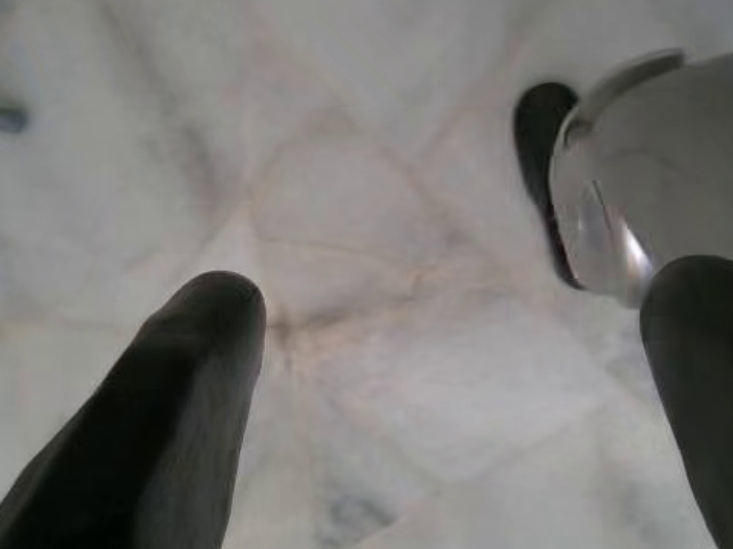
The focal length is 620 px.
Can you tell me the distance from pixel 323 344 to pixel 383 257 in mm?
117

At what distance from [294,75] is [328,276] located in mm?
196

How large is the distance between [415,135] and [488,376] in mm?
253

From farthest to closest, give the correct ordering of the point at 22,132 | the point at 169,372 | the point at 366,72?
the point at 22,132, the point at 366,72, the point at 169,372

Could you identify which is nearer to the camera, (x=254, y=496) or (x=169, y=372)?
(x=169, y=372)

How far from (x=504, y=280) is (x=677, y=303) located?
515 millimetres

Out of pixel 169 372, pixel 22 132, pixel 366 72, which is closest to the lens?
pixel 169 372

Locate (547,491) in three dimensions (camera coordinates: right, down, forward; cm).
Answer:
(19.4, 23.3, 63.9)

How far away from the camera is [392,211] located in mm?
597

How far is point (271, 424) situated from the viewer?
69.0 centimetres

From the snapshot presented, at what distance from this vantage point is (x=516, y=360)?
0.610m

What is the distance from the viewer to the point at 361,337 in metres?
0.639

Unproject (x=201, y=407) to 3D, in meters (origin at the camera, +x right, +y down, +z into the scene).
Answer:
(-0.019, 0.015, 0.072)

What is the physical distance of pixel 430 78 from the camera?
55.5 cm

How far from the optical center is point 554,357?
600 mm

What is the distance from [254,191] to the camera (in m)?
0.622

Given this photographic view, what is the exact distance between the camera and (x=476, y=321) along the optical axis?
608 millimetres

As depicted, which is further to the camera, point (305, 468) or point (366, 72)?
point (305, 468)

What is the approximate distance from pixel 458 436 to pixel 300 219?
0.922 feet

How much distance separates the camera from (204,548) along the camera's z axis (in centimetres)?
7.6

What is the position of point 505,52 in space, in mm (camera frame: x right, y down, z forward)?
(124, -196, 535)

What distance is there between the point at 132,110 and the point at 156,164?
0.056 meters
